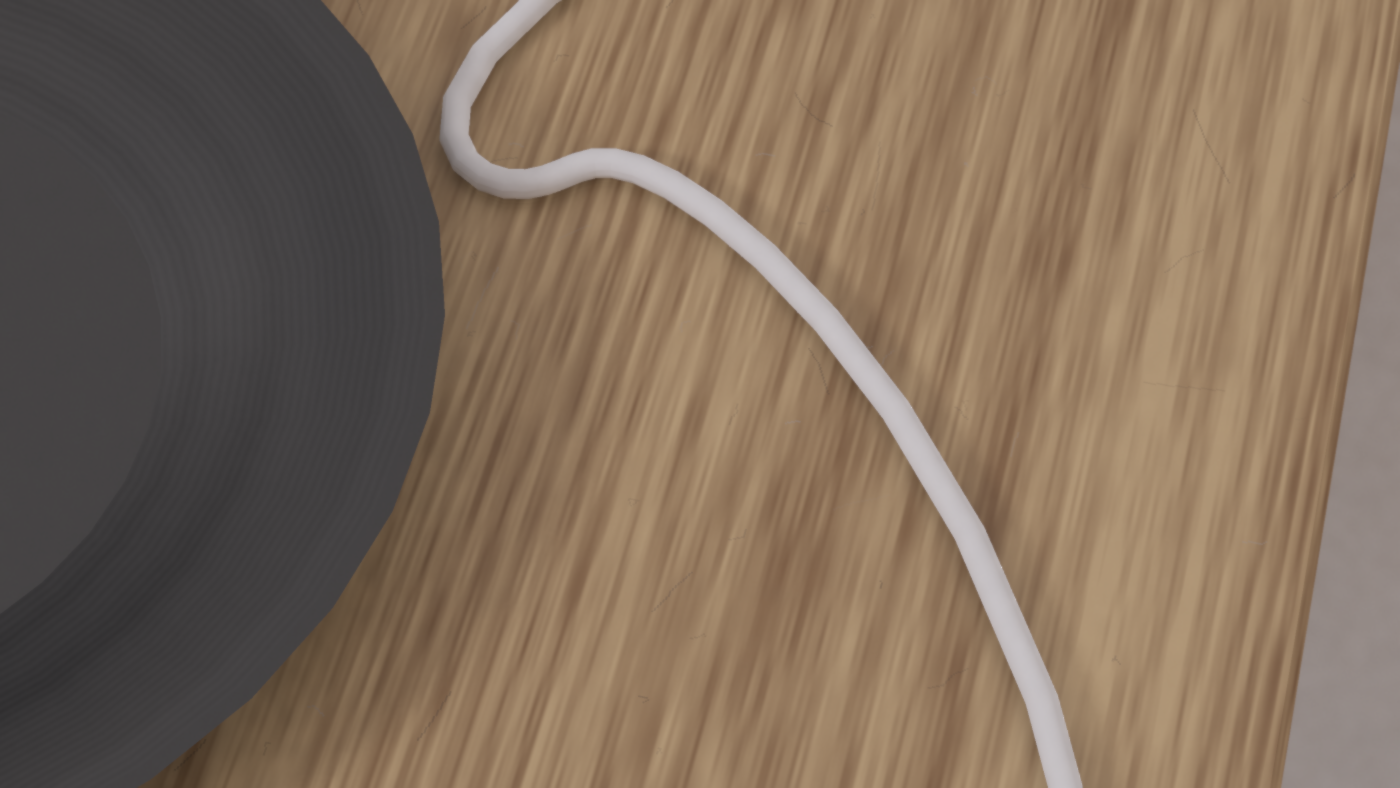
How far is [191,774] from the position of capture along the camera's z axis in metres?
0.58

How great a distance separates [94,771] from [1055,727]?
0.16m

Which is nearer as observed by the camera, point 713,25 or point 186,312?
point 186,312

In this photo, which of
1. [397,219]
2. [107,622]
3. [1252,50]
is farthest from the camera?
[1252,50]

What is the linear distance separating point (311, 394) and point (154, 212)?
0.06 m

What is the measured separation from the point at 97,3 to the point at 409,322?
0.11 meters

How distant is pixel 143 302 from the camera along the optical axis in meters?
0.64

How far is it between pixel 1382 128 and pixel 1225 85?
3.2cm

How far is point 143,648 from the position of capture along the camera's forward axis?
582 mm

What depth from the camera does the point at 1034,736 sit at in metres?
0.59

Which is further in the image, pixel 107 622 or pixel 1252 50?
pixel 1252 50

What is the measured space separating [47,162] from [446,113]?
0.255 ft

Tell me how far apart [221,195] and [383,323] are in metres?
0.05

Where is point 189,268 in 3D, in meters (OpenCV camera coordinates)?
(-0.096, -0.024, 0.640)

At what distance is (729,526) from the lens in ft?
2.02

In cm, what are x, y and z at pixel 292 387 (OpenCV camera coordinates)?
(-7.4, -0.1, 61.6)

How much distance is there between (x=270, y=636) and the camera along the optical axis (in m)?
0.58

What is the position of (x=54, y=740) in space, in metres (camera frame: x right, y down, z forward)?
(-0.108, 0.058, 0.569)

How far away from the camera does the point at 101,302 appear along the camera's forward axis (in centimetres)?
63.8

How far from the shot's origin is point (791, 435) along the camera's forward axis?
2.058ft

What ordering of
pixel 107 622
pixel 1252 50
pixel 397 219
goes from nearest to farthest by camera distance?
pixel 107 622 < pixel 397 219 < pixel 1252 50

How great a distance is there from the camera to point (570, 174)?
0.66m
